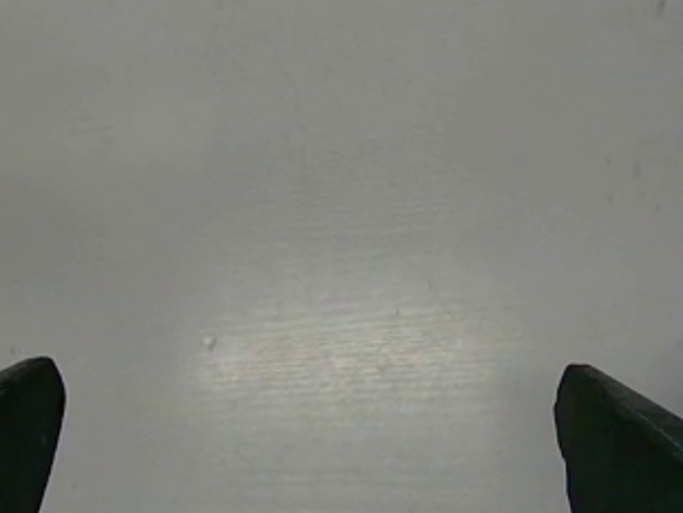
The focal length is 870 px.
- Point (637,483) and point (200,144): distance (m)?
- 0.315 m
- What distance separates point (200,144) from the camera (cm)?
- 39.5 cm
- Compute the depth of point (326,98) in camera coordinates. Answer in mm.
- 377 mm
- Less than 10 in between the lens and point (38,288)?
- no
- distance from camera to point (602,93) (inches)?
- 13.3 in
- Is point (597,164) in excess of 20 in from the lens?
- no
